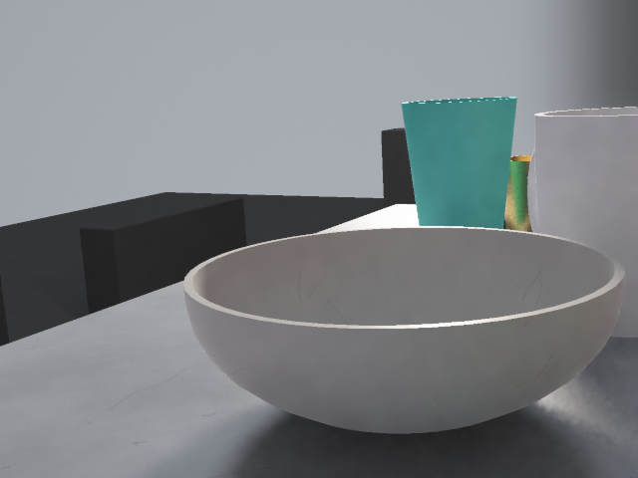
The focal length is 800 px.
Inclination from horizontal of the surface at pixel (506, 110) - 83 degrees
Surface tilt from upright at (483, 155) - 6 degrees
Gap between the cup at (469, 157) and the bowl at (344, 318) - 174 mm
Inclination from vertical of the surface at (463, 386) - 24 degrees
